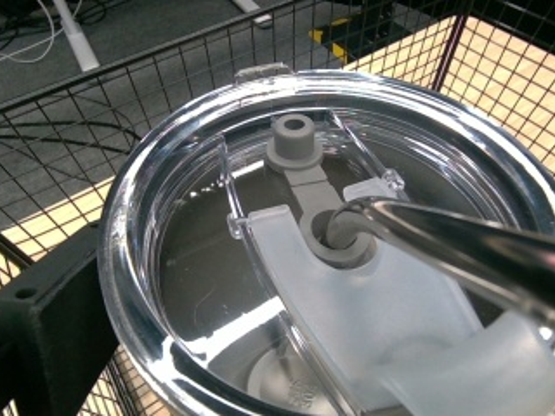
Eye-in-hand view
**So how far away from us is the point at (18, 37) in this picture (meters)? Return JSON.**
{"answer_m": 1.63}

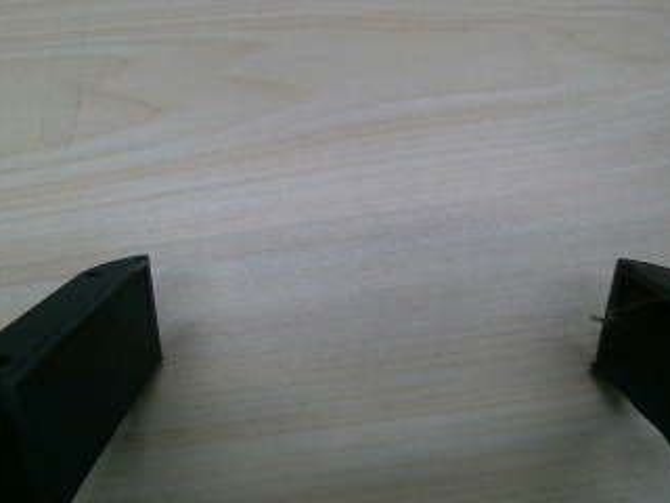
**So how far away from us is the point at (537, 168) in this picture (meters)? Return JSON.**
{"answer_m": 0.12}

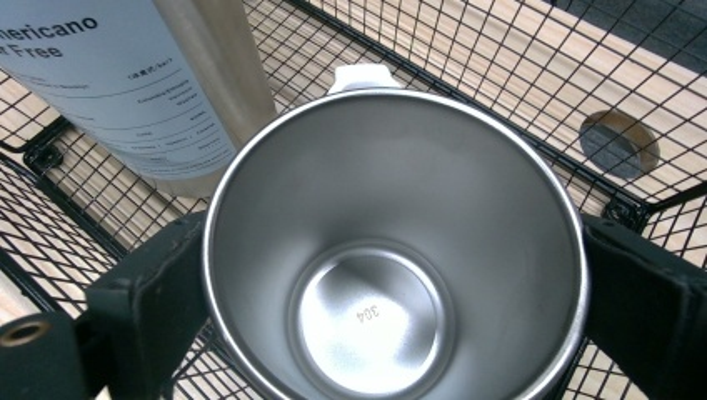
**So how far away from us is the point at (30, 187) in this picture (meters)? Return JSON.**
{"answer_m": 0.20}

